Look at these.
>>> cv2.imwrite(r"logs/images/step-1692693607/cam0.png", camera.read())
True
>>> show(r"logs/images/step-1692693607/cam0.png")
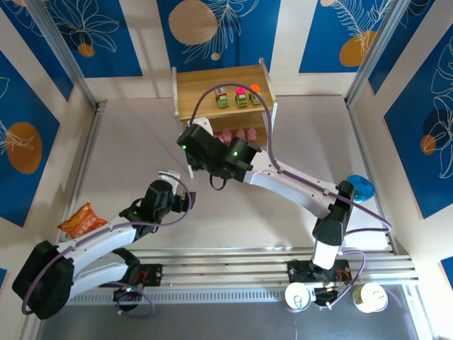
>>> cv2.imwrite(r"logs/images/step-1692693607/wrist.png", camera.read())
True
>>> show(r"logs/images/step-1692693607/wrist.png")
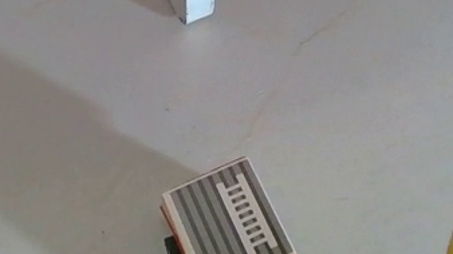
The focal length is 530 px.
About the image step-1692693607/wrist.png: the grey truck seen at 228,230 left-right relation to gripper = right
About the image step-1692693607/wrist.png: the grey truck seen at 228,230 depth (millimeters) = 135
